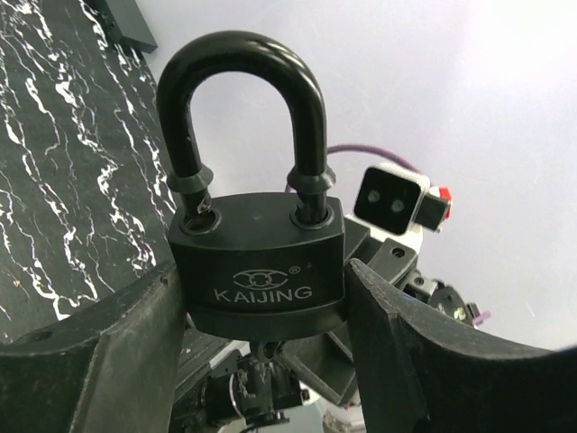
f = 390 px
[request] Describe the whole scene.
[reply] Two dark gripper fingers hold a black padlock in the middle of the view. Behind it are robot parts, including a white and black piece with a purple cable, against a plain pale background. A black surface with white marble-like veins is on the left.
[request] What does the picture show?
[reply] A black padlock is held between dark gripper fingers, with robot hardware and a pale surface behind it.
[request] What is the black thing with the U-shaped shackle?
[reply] A padlock
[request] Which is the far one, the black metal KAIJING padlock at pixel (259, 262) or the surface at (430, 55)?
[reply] the surface at (430, 55)
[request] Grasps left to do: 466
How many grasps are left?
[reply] 466 grasps
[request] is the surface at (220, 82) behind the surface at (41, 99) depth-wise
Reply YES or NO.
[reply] YES
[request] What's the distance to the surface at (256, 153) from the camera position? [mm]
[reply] 746 mm
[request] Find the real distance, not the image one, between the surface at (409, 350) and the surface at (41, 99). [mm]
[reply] 590 mm
